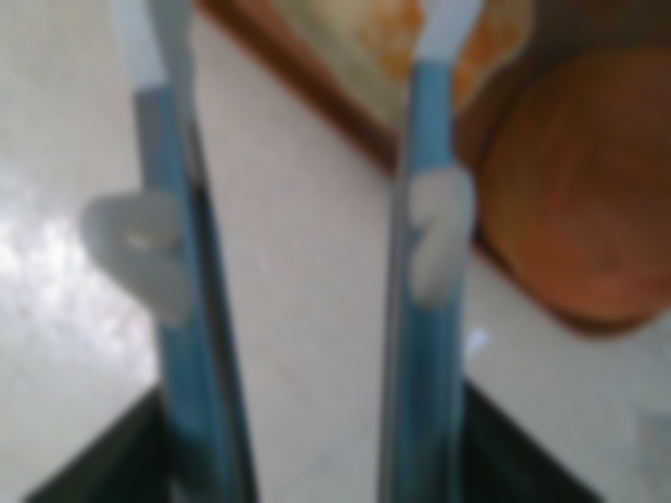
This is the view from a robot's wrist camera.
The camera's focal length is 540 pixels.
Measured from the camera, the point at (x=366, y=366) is 22.0 centimeters away.
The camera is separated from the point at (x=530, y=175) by 17.1 centimeters.
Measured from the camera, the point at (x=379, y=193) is 19.5 centimeters away.
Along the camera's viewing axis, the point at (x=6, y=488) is 19.9 centimeters out.
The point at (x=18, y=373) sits 18.5 centimeters from the camera.
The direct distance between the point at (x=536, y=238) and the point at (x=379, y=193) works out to 5.5 centimeters.
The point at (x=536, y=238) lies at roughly 17.5 centimeters from the camera.
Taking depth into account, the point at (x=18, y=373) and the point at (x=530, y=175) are 18.7 centimeters apart.
